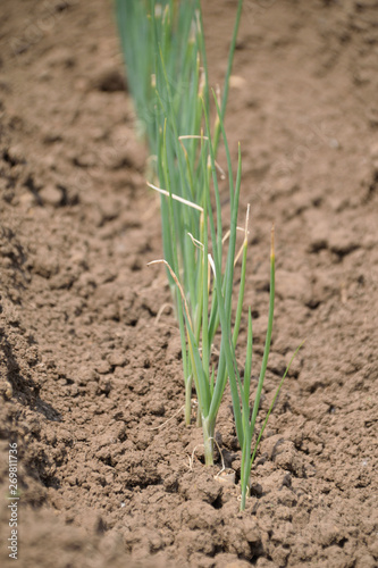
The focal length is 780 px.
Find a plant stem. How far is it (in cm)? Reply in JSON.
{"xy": [189, 400], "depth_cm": 75.3}
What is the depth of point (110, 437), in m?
0.733
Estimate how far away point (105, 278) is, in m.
0.942
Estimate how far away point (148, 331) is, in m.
0.853
